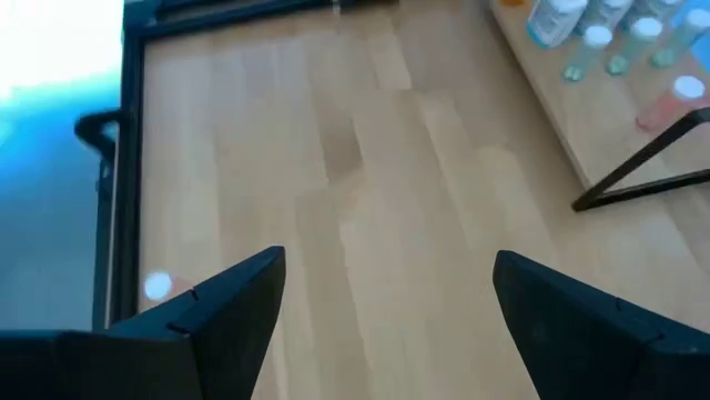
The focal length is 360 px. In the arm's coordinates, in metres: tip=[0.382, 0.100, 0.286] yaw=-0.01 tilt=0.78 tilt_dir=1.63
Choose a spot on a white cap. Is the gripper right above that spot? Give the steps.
White cap: pixel (597, 33)
Spot straight below the gripper: (389, 337)
Offset right in the image ≈ 0.233 m
Offset up in the image ≈ 0.293 m
Image right, in the arm's axes = (cos(yaw), sin(yaw)) = (cos(-0.01), sin(-0.01)) = (1.000, -0.010)
Image up, in the arm's axes = (-sin(yaw), cos(yaw)) = (0.010, 1.000)
Move = offset right × image right + offset up × image up = 0.233 × (1.000, -0.010) + 0.293 × (0.010, 1.000) = (0.236, 0.291) m
Goal = tip + move = (0.382, 0.100) + (0.236, 0.291) = (0.618, 0.391) m
Length of the move = √(0.236² + 0.291²) = 0.375 m
Lined up (within 0.02 m)? 0.375 ≥ 0.02, so no
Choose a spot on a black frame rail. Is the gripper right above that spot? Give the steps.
Black frame rail: pixel (597, 196)
Spot straight below the gripper: (389, 337)
Offset right in the image ≈ 0.224 m
Offset up in the image ≈ 0.134 m
Image right, in the arm's axes = (cos(yaw), sin(yaw)) = (cos(-0.01), sin(-0.01)) = (1.000, -0.010)
Image up, in the arm's axes = (-sin(yaw), cos(yaw)) = (0.010, 1.000)
Move = offset right × image right + offset up × image up = 0.224 × (1.000, -0.010) + 0.134 × (0.010, 1.000) = (0.225, 0.132) m
Goal = tip + move = (0.382, 0.100) + (0.225, 0.132) = (0.607, 0.232) m
Length of the move = √(0.225² + 0.132²) = 0.261 m
Lined up (within 0.02 m)? 0.261 ≥ 0.02, so no
